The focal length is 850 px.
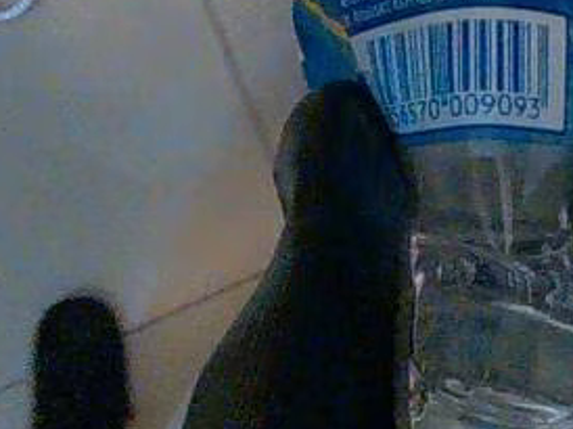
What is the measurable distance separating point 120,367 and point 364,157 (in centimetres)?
57.9

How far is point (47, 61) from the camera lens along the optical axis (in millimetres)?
650

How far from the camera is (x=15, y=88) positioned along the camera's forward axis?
25.83 inches

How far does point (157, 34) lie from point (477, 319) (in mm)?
558

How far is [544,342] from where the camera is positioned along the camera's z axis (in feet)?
0.335

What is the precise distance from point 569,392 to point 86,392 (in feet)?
1.832

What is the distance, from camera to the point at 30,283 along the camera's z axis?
659 millimetres

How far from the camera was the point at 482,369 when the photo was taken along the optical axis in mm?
105

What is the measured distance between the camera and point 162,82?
630 millimetres

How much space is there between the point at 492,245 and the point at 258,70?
20.66 inches

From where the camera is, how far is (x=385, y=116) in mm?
98

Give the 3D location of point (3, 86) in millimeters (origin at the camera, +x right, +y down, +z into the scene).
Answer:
(-206, -96, 658)

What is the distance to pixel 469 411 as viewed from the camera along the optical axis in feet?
0.344

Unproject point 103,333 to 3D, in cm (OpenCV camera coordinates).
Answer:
(-12.5, 8.1, 64.2)

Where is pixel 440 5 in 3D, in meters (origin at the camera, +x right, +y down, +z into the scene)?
(0.018, -0.024, 0.095)

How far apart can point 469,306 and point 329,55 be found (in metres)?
0.035

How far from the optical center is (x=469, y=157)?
98 millimetres
